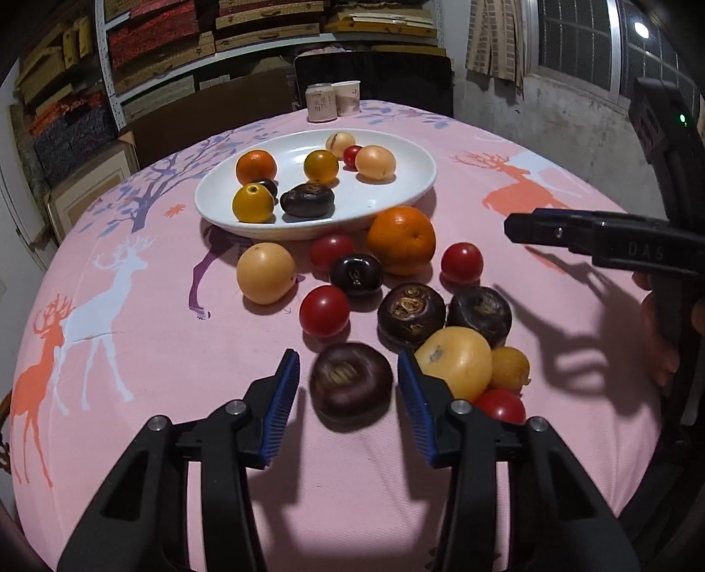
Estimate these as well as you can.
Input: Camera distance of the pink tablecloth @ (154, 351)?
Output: 15.5 centimetres
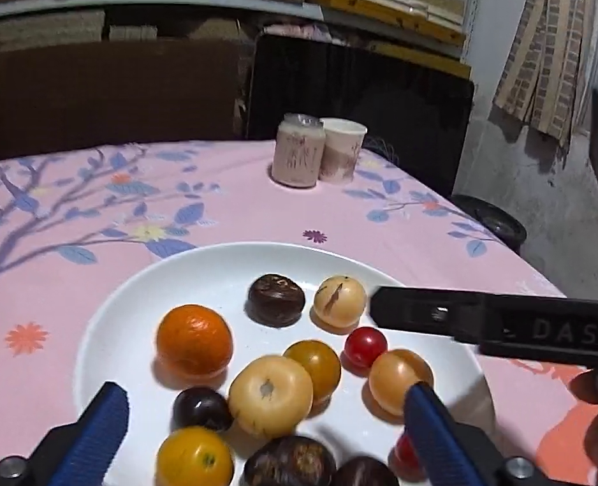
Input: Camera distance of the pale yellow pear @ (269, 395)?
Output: 18.5 centimetres
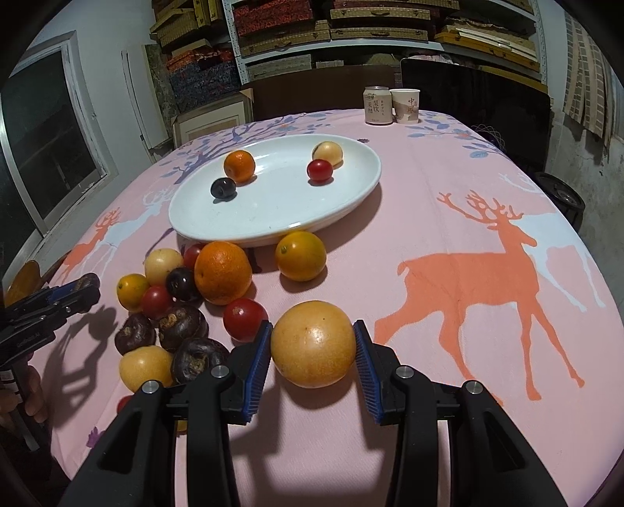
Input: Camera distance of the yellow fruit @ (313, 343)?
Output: 10.3 centimetres
